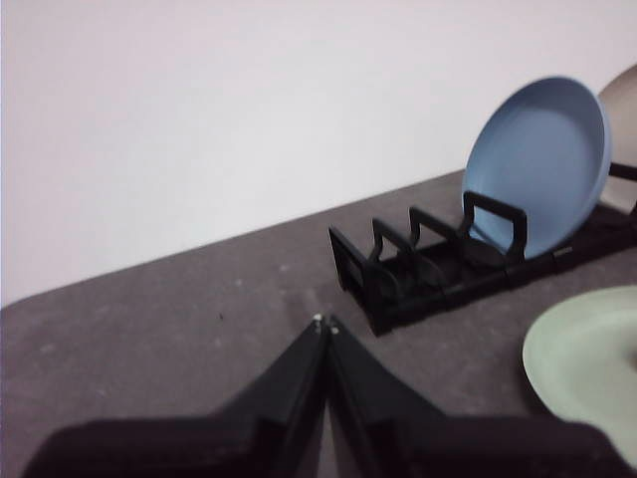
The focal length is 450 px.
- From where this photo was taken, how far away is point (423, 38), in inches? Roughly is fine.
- 30 inches.
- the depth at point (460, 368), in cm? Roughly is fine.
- 37 centimetres.
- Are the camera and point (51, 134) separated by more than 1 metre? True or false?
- False.
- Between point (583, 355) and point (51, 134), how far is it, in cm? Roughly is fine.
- 72 centimetres.
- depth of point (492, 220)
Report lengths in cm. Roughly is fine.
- 54 centimetres.
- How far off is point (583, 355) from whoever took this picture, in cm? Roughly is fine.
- 35 centimetres.
